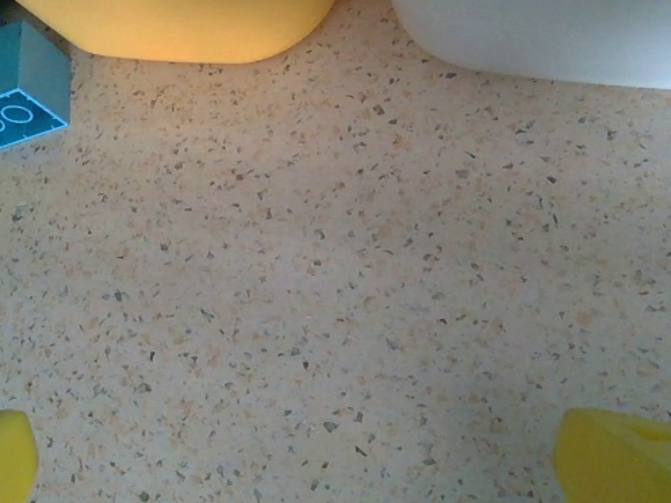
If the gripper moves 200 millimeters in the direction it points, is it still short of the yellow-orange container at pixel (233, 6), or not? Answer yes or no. No
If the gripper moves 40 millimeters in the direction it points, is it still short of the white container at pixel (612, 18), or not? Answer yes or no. Yes
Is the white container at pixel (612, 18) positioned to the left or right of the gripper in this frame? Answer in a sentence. To bring the tool in line with the white container at pixel (612, 18), nudge it right.
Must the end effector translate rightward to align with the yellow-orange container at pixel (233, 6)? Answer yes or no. No
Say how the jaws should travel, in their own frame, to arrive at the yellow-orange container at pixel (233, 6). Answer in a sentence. The fingertips will meet the yellow-orange container at pixel (233, 6) after a gripper-frame move of 19 millimeters to the left, 65 millimeters up and 124 millimeters forward.
